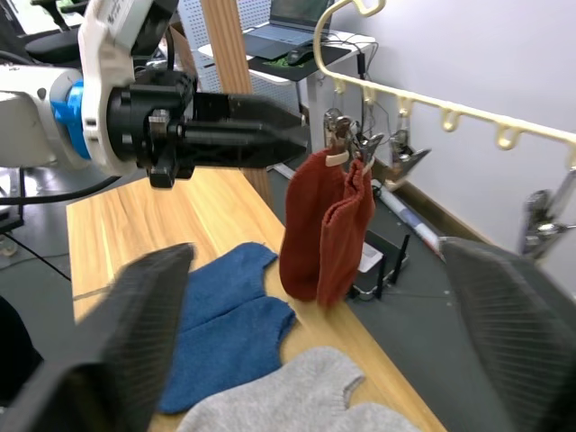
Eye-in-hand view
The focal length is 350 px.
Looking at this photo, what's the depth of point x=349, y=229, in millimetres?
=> 322
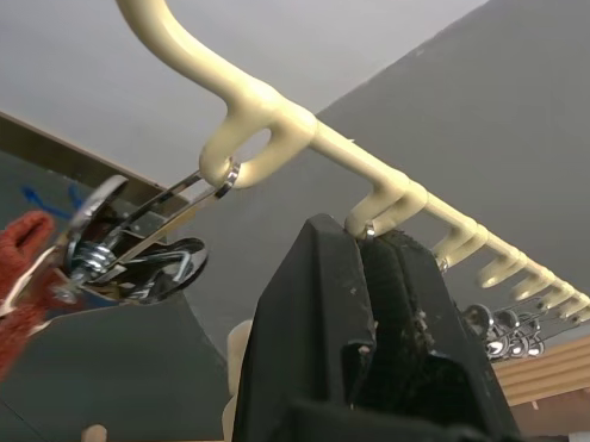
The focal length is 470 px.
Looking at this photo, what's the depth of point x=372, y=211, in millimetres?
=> 89
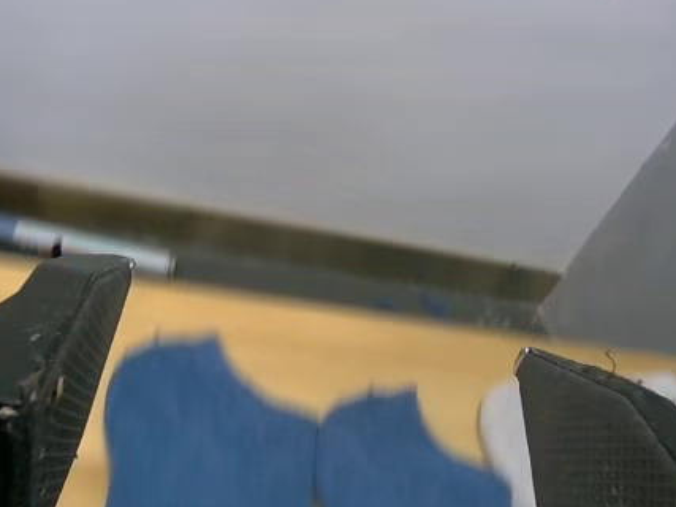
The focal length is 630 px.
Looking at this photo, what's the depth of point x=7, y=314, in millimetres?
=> 69
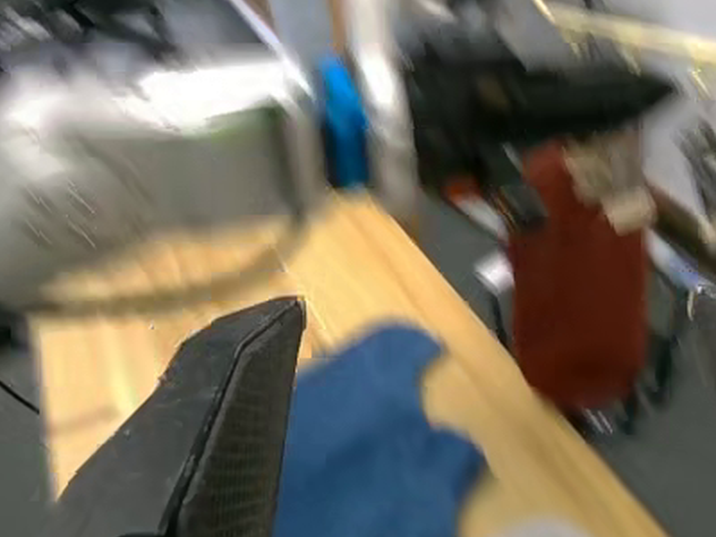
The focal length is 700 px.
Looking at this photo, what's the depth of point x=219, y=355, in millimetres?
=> 82
